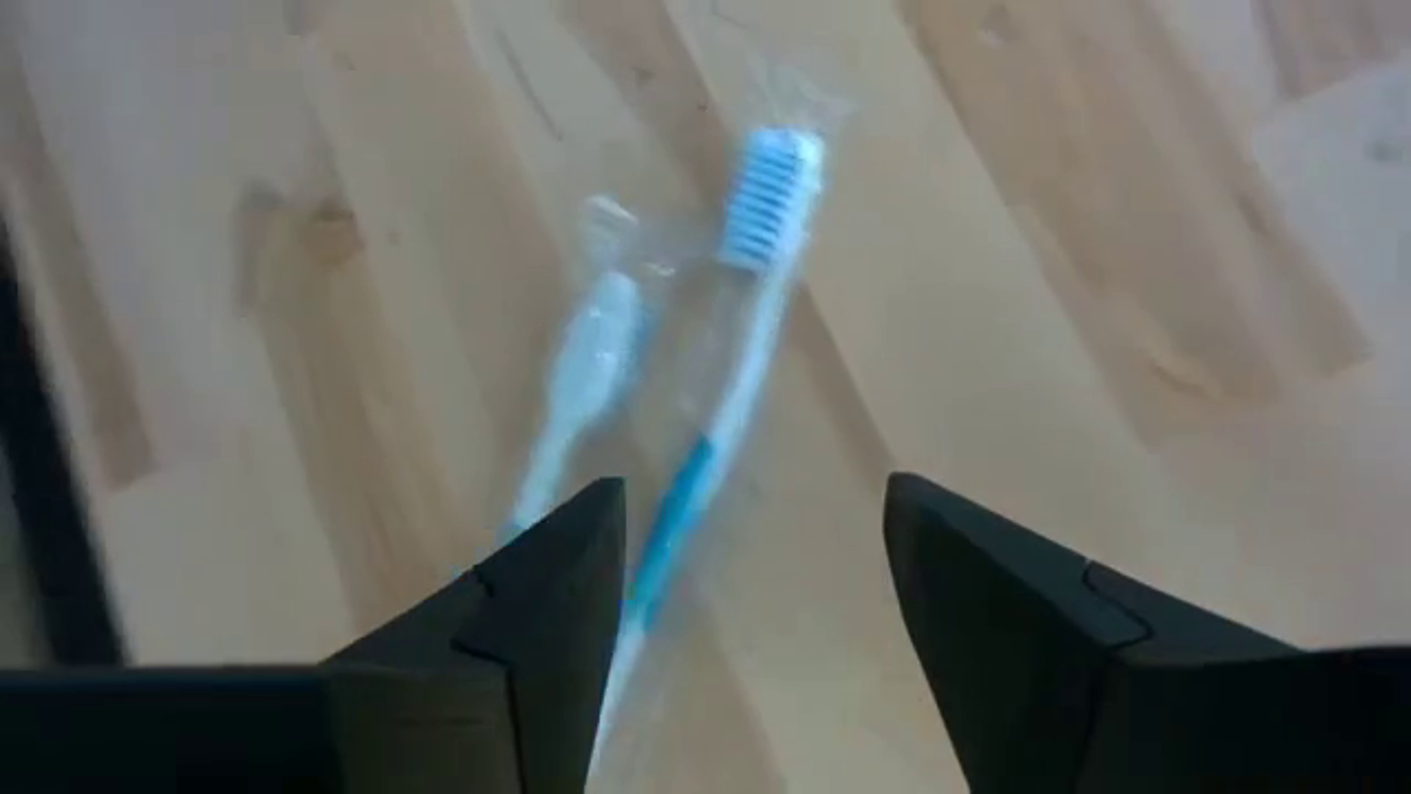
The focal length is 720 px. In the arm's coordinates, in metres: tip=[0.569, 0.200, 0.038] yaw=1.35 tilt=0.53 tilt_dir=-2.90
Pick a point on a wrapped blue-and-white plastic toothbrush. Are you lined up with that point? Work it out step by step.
Wrapped blue-and-white plastic toothbrush: at (750, 365)
Going straight down, the gripper lands at: (796, 503)
Gap right in the image ~ -0.009 m
Gap up in the image ~ 0.027 m
Image right, in the arm's axes = (cos(yaw), sin(yaw)) = (cos(1.35), sin(1.35)) = (0.219, 0.976)
Image up, in the arm's axes = (-sin(yaw), cos(yaw)) = (-0.976, 0.219)
Move = gap right * image right + gap up * image up = -0.009 * (0.219, 0.976) + 0.027 * (-0.976, 0.219) = (-0.028, -0.003) m
New position = tip + move = (0.569, 0.200) + (-0.028, -0.003) = (0.541, 0.197) m
Distance to move = sqrt((-0.028)**2 + (-0.003)**2) = 0.028 m
Lined up (within 0.02 m)? 0.028 >= 0.02, so no
